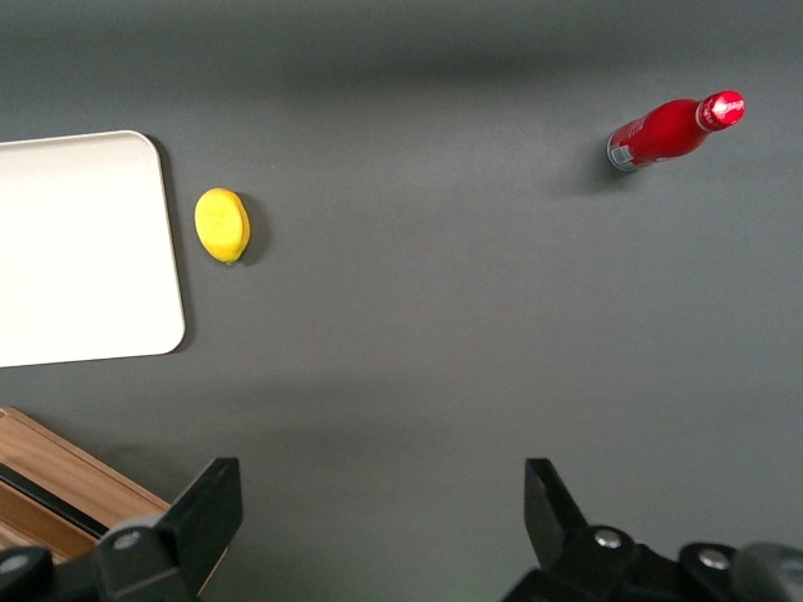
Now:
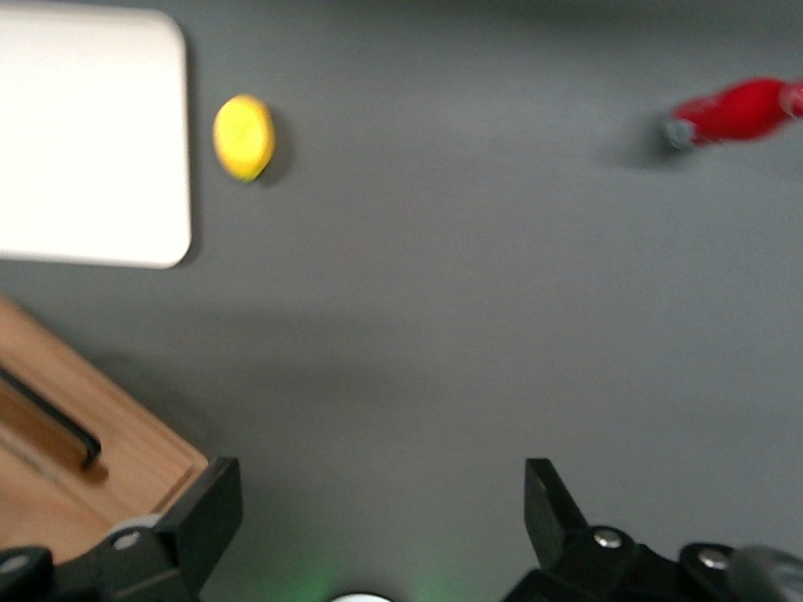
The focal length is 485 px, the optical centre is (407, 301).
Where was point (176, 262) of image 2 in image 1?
[174, 348]
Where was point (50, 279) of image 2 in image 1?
[56, 383]
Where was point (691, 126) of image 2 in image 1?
[629, 149]
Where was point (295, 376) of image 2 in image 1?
[301, 442]
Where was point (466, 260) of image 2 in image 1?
[446, 304]
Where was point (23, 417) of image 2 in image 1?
[39, 523]
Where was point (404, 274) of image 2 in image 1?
[390, 326]
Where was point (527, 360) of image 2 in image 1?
[522, 390]
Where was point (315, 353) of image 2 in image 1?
[317, 415]
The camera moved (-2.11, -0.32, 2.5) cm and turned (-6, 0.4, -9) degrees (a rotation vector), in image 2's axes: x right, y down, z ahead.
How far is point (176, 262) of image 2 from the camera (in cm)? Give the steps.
Same point in image 1: (174, 348)
Lens distortion: small
With the camera's turn undone = (174, 348) rotated by (6, -0.4, 9) degrees = (169, 260)
Parallax in x = 169 - 176 = -7 px, too small to triangulate
Estimated depth ≈ 57.3 cm
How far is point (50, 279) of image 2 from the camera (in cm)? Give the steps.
Same point in image 1: (56, 383)
Lens distortion: small
With the camera's turn undone = (56, 383) rotated by (6, -0.4, 9) degrees = (48, 276)
Parallax in y = 276 - 279 = -3 px, too small to triangulate
Estimated depth ≈ 58.6 cm
